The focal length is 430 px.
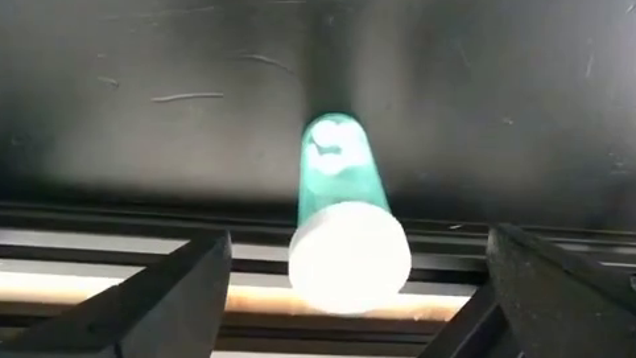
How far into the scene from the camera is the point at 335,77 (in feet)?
0.44

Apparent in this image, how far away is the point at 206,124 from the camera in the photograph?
142 mm

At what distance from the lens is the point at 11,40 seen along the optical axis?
5.12 inches

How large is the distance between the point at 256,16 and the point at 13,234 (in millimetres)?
115

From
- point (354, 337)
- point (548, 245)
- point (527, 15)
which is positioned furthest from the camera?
point (354, 337)

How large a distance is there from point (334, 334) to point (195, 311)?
0.10 metres

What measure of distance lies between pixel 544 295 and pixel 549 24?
82 mm

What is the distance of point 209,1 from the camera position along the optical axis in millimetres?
123

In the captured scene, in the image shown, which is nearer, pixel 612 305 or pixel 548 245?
pixel 612 305

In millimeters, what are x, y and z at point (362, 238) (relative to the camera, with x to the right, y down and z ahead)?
(10, 14, 101)

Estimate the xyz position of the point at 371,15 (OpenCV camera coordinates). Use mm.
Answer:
(16, -47, 124)

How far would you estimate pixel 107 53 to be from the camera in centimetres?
13.1

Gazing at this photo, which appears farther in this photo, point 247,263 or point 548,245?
point 247,263

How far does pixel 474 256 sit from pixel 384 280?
0.206ft

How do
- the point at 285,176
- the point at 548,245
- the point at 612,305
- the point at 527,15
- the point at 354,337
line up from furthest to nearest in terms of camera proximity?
the point at 354,337 → the point at 285,176 → the point at 527,15 → the point at 548,245 → the point at 612,305

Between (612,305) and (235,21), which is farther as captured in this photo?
(235,21)

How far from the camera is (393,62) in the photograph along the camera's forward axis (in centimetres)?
13.0

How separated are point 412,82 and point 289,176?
0.169 ft

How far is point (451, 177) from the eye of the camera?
0.15 m

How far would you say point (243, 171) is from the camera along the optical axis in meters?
0.15

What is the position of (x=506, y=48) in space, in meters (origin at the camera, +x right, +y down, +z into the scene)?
(0.056, -0.039, 0.127)

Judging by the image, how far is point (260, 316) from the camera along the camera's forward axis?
0.571 feet
